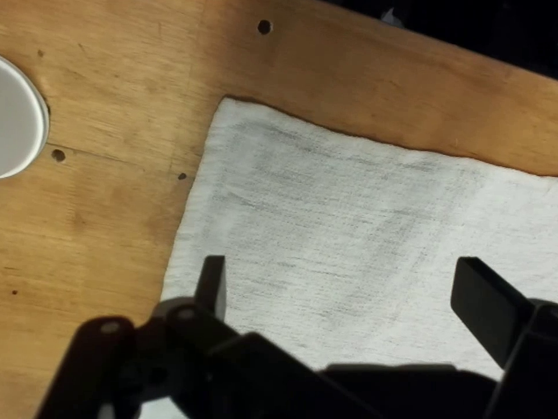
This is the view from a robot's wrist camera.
Q1. Point to the towel. Write "N/A" for anything that's not in the picture.
A1. (352,192)

Q2. Point (39,156) — depth? Tell me briefly.
A2. I'd say 30.6 cm.

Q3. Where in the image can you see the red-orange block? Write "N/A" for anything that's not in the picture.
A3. N/A

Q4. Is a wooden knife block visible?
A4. Nope

Q5. Find out if point (217,322) is farther than 20 cm from the camera
A5. Nope

